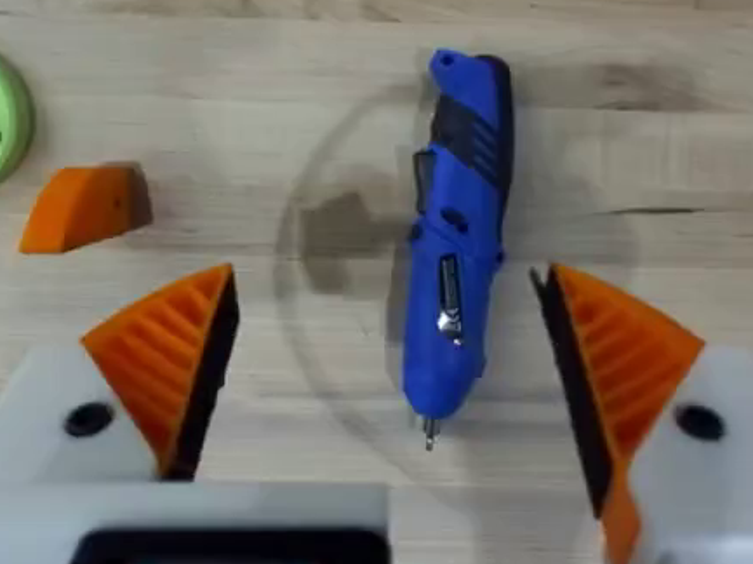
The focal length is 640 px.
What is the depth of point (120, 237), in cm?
38.3
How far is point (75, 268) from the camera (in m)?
0.39
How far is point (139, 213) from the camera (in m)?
0.38
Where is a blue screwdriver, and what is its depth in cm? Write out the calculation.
Pixel: (465, 161)
Edge pixels: (447, 416), (470, 56)
Apparent size = sqrt((470 - 447)**2 + (416 - 56)**2) = 361 px
Real size ~ 19.7 cm
Distance from the camera = focal length * real size / apparent size = 640 * 19.7 / 361 = 34.9 cm
